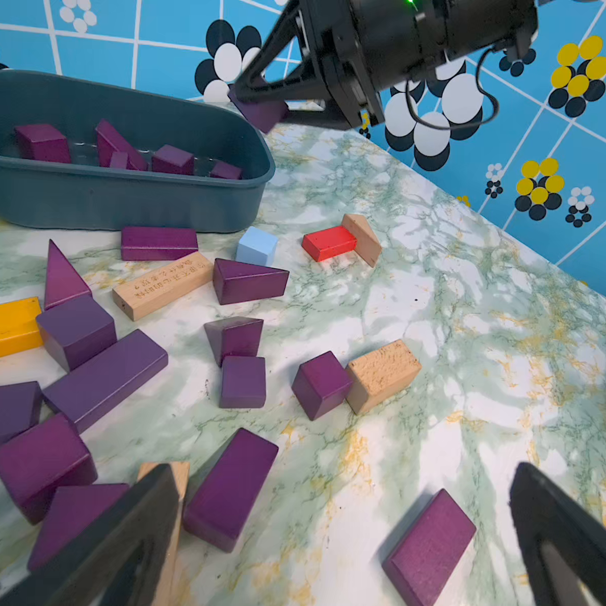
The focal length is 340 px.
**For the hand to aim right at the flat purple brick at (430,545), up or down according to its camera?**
Down in the wrist-cam view.

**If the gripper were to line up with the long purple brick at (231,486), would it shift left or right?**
Looks like left.

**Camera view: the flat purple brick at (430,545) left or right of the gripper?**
Right, I think.

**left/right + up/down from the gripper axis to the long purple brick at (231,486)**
Move 5.8 cm left and 8.9 cm down.

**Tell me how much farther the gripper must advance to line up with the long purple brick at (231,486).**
Around 5.9 cm forward.

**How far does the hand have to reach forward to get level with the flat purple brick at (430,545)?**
5.4 cm ahead.

